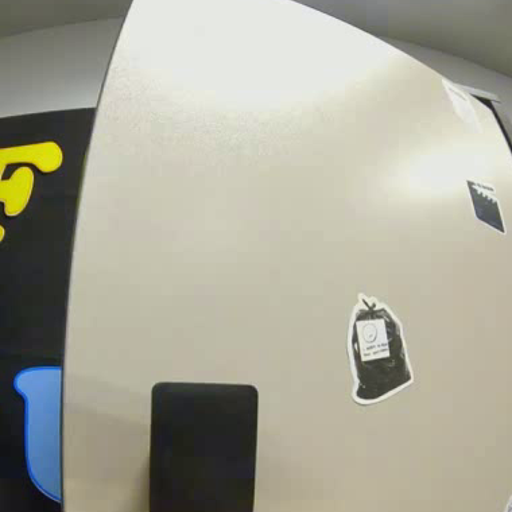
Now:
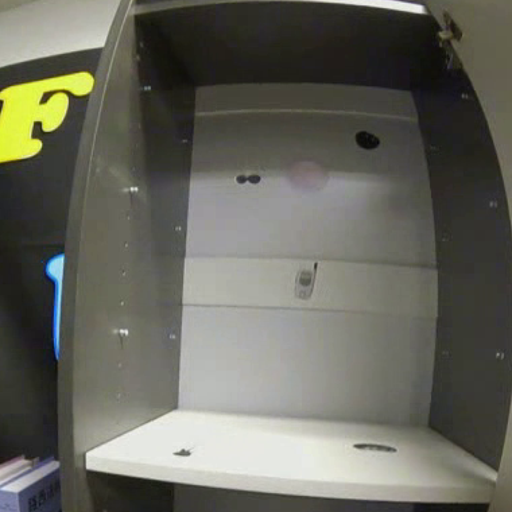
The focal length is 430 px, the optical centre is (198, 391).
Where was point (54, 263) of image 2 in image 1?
[27, 377]
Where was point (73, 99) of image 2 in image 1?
[39, 176]
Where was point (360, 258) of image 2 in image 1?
hidden
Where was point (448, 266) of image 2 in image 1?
hidden
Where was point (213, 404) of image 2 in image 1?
out of view
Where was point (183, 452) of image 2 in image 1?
out of view
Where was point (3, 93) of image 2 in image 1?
out of view
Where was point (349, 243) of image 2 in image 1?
hidden
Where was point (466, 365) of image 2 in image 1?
out of view
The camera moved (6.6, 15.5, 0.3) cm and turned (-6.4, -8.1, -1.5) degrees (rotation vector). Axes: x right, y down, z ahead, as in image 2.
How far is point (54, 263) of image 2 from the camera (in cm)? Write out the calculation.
In image 1: (27, 377)
Lens distortion: too large to triangulate
Estimated depth ≈ 76.3 cm
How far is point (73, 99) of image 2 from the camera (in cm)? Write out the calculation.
In image 1: (39, 176)
Lens distortion: too large to triangulate
Estimated depth ≈ 76.1 cm
